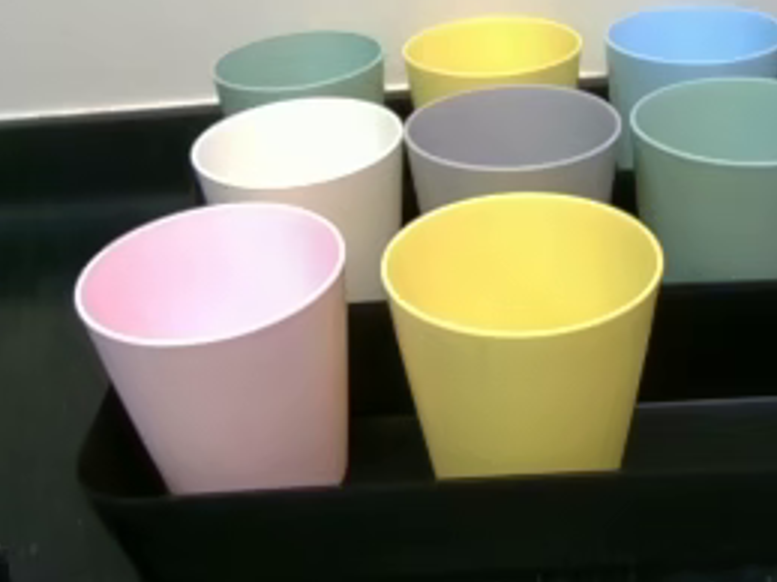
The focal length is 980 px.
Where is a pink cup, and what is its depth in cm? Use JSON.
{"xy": [211, 298], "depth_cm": 31.3}
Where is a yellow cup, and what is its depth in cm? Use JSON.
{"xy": [523, 268], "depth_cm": 30.6}
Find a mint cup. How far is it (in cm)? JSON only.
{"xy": [769, 181], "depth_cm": 32.2}
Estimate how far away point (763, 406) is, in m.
0.34
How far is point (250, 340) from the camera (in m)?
0.25
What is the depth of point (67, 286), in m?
0.47
